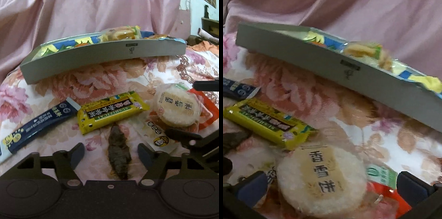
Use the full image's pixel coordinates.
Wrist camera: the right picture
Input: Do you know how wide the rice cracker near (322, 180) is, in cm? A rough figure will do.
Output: Approx. 7 centimetres
